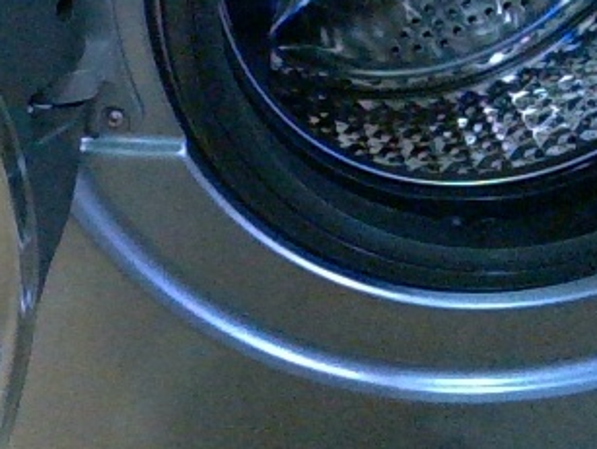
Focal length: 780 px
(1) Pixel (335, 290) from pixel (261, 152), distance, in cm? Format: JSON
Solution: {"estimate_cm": 10.4}
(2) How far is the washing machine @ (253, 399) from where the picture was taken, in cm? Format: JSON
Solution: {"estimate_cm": 54.0}
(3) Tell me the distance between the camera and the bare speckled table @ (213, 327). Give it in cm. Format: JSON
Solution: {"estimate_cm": null}
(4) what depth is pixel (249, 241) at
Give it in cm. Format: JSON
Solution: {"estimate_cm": 46.5}
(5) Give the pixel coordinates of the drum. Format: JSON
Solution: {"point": [487, 12]}
